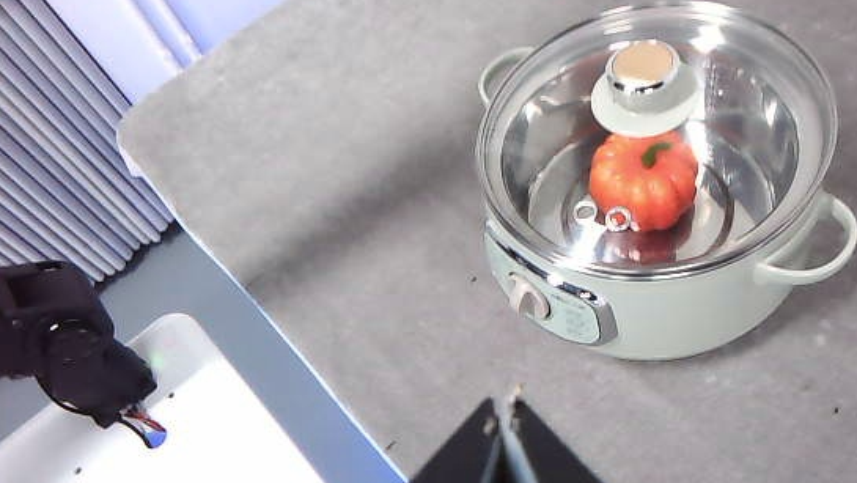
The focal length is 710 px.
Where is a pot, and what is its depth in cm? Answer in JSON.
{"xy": [662, 299], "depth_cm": 44.8}
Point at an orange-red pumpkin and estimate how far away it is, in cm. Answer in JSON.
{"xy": [643, 181], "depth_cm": 50.9}
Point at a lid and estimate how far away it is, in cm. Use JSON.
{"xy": [653, 123], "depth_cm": 45.2}
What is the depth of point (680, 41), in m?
0.538
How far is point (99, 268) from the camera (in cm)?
166.3
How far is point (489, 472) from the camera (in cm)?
10.4
